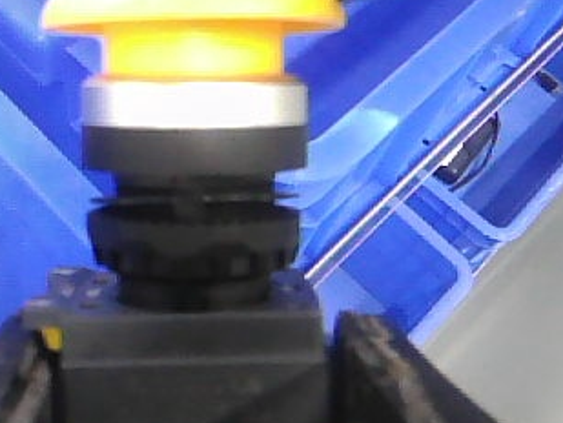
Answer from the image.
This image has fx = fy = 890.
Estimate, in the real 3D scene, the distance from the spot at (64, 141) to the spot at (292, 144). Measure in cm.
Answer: roughly 26 cm
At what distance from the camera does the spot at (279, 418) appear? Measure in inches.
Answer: roughly 4 in
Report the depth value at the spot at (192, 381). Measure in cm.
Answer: roughly 11 cm
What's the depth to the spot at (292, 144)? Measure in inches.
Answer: roughly 4 in
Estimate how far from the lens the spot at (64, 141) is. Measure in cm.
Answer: roughly 35 cm
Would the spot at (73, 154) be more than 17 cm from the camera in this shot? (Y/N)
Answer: Y
